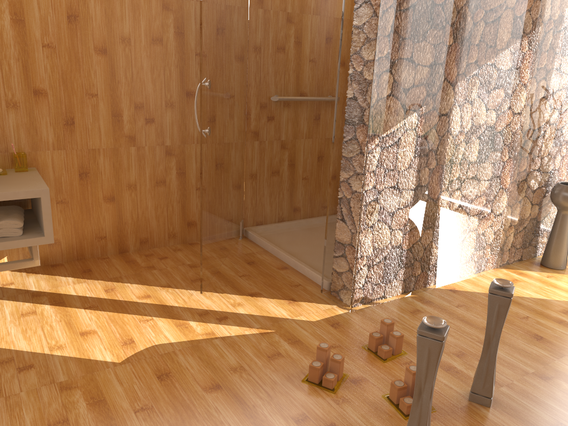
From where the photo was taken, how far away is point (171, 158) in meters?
3.04

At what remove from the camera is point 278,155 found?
346 centimetres

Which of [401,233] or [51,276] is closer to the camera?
[401,233]

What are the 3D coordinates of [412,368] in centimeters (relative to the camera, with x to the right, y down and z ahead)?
(47, 57, 180)

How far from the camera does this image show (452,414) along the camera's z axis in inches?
69.1

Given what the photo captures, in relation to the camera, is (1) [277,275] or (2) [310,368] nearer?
(2) [310,368]

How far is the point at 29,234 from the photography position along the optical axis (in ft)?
7.57

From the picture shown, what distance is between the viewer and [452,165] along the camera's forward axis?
256 cm

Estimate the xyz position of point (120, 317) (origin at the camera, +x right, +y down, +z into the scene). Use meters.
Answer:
(-0.76, 0.49, 2.29)

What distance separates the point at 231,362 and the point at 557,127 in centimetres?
240

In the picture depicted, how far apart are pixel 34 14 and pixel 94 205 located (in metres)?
1.05

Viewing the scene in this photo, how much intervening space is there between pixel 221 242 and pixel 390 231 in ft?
3.18

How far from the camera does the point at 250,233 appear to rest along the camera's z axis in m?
3.37

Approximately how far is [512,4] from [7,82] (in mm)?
2567

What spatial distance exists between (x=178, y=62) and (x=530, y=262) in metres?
2.57

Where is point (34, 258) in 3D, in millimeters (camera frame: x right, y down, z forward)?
(-1178, 214, 2325)

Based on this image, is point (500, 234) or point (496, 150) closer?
point (496, 150)

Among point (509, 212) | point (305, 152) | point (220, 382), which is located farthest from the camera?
point (305, 152)

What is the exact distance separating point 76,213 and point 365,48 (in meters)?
1.84

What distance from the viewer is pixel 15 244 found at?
7.34 ft

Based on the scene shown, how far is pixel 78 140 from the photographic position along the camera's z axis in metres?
2.73

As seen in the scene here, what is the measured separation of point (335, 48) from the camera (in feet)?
11.4

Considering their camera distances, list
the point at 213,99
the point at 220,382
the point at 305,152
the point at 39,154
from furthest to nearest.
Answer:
the point at 305,152 → the point at 39,154 → the point at 213,99 → the point at 220,382
